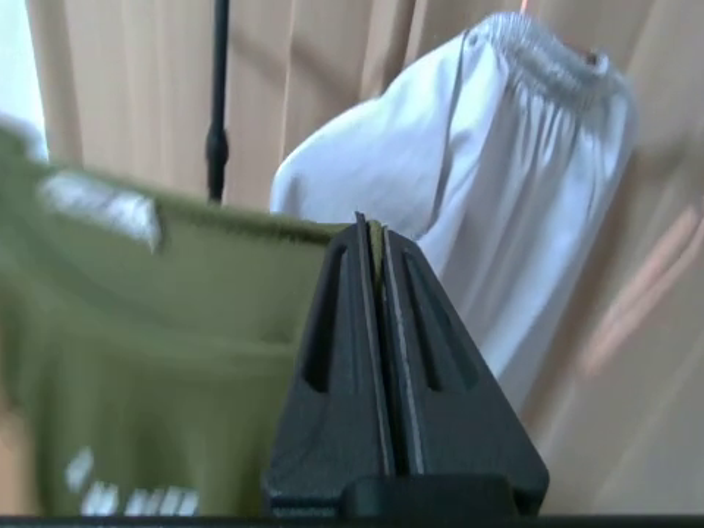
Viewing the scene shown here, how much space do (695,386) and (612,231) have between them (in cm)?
22.4

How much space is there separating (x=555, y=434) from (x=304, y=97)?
65.3 cm

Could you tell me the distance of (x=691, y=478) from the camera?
0.647 m

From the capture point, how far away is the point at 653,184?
54.3 cm

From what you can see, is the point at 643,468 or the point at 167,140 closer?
the point at 643,468

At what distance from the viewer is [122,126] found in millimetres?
1068

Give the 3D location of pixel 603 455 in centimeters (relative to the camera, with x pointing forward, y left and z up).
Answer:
(71.2, -37.3, -28.5)

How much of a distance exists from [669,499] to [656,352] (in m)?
0.235

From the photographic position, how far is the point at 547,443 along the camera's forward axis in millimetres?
763

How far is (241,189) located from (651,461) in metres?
0.797

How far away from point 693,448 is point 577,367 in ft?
0.550

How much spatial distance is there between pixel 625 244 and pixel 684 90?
179 millimetres

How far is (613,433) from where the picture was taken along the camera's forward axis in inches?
27.12

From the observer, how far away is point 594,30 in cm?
50.8

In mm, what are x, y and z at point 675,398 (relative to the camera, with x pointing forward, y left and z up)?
(621, -417, -173)

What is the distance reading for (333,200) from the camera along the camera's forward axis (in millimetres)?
360

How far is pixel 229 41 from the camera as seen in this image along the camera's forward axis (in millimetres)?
768

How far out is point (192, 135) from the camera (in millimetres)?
955

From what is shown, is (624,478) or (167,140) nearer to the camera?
(624,478)

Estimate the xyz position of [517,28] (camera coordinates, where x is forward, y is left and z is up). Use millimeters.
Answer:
(389, -134, 191)
